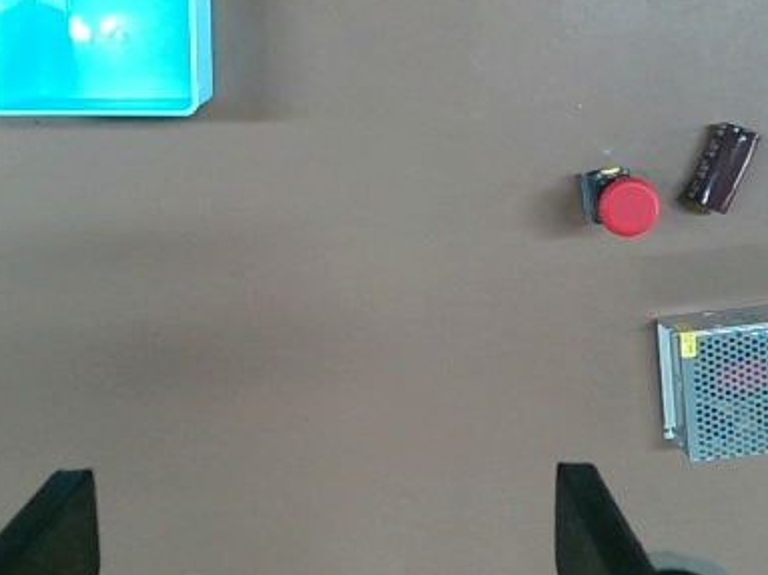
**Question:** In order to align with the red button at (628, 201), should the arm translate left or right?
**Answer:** Right.

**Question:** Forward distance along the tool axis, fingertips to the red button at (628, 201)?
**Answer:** 33.9 centimetres forward.

